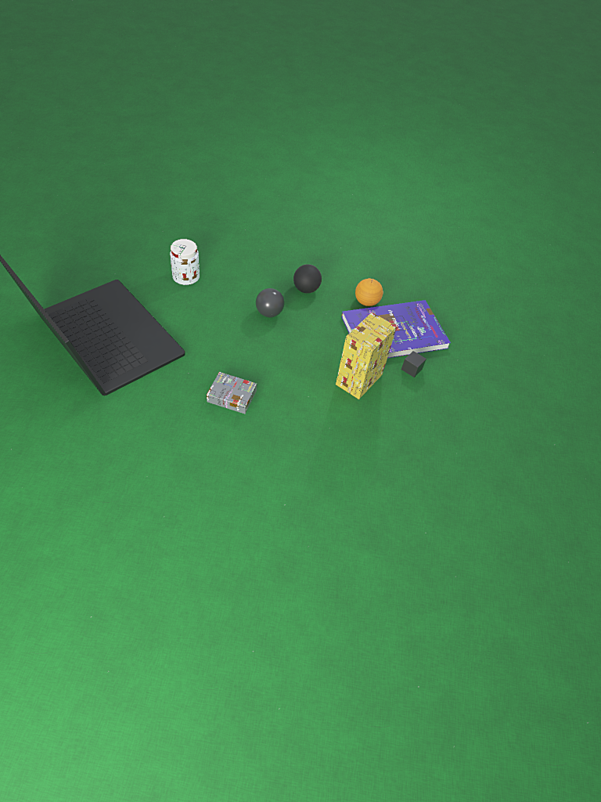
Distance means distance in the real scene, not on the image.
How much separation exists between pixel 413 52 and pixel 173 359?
2.057 meters

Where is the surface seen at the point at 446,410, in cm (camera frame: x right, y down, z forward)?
(33.4, 2.1, 133.5)

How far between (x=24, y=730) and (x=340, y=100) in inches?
86.79

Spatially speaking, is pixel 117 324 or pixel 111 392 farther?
pixel 117 324

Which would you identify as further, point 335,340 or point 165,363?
point 335,340

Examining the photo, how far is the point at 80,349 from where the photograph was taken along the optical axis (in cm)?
132.9

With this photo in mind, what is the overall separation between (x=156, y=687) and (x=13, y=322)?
905mm

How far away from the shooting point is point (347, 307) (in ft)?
4.979

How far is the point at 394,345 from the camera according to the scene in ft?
4.658

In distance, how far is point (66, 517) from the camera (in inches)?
42.96

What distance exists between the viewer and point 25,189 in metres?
1.703

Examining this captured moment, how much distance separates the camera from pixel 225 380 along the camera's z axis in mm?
1294

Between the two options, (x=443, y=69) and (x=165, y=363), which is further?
(x=443, y=69)

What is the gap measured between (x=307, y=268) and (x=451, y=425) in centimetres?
53.8

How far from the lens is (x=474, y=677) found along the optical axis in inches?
38.61

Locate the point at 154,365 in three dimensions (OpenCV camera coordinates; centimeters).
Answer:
(-33.1, -8.1, 132.2)

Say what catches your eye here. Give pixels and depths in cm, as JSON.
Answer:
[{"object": "ball", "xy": [307, 279], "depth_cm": 148.0}, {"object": "box", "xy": [232, 392], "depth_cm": 127.4}]

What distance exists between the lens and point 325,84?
7.567 ft
